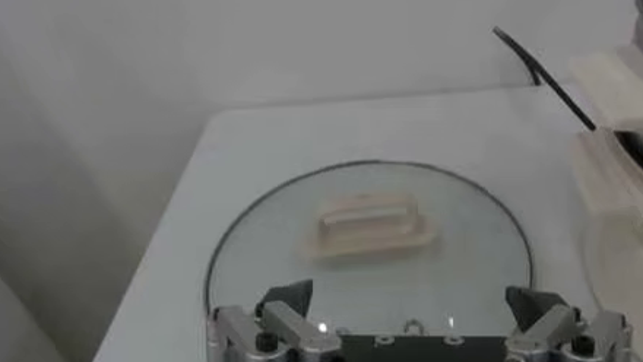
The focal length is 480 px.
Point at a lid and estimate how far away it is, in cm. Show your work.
Pixel: (368, 243)
Endpoints: (219, 244), (530, 250)
Size in the image = √((530 - 219)² + (250 - 244)²) = 311 px
True size ≈ 28.1 cm
Depth = focal length · true size / size in the image = 480 · 28.1 / 311 = 43.4 cm
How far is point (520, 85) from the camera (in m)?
0.66
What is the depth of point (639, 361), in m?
0.33
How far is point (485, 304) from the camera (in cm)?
37.5
